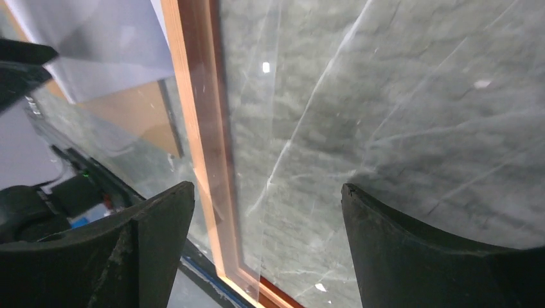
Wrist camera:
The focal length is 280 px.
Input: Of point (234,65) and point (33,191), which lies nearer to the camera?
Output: point (234,65)
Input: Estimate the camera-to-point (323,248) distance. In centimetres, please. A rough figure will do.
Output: approximately 19 cm
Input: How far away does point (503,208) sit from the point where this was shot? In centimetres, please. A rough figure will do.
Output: approximately 11 cm
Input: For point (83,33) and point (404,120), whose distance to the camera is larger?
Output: point (83,33)
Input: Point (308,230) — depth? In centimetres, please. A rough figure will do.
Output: approximately 19 cm
